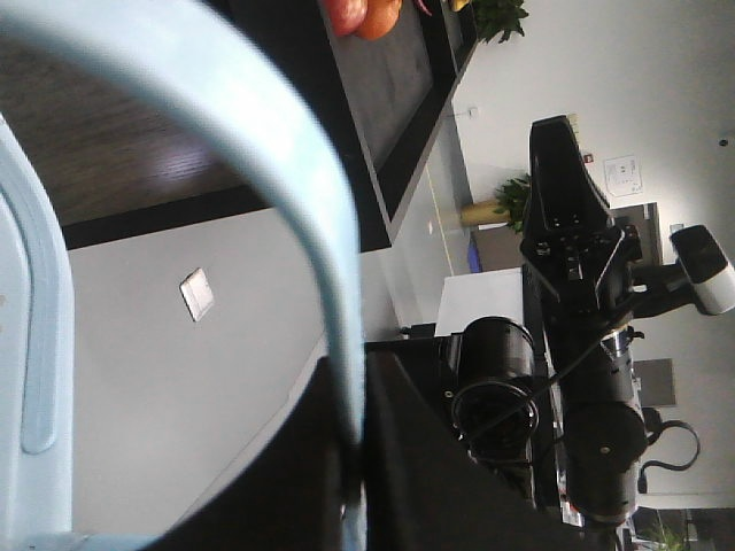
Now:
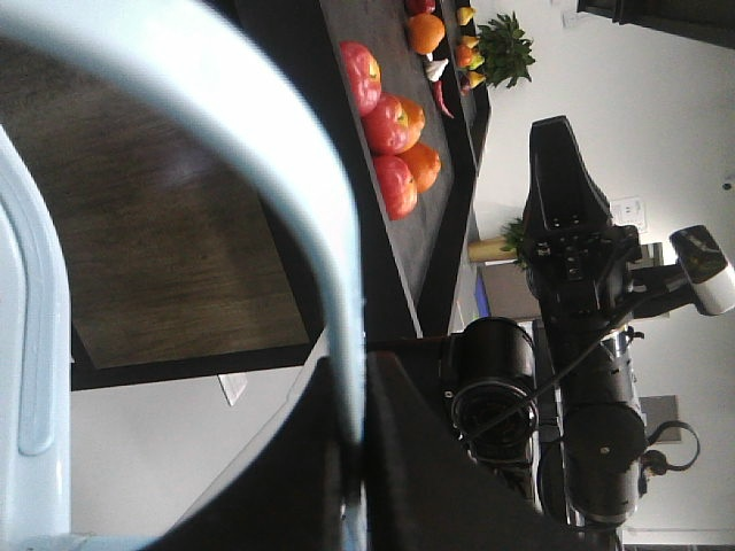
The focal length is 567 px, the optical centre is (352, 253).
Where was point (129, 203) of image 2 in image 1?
hidden
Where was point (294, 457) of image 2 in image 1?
on the gripper
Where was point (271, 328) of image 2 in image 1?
[205, 170]
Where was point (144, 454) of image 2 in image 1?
[92, 358]
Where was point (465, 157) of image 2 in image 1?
[446, 61]
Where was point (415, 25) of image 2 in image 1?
out of view
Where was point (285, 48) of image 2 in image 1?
out of view
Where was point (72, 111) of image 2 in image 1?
out of view
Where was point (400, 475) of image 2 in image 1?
on the gripper
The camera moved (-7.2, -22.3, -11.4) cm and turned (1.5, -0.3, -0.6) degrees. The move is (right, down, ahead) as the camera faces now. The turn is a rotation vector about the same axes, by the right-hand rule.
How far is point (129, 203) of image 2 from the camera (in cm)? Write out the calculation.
Same point in image 1: hidden, so can't triangulate
Depth by eye ≈ 90.2 cm
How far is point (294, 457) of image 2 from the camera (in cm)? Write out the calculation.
Same point in image 1: it moves with the camera, so can't triangulate
Depth by eye ≈ 7.9 cm
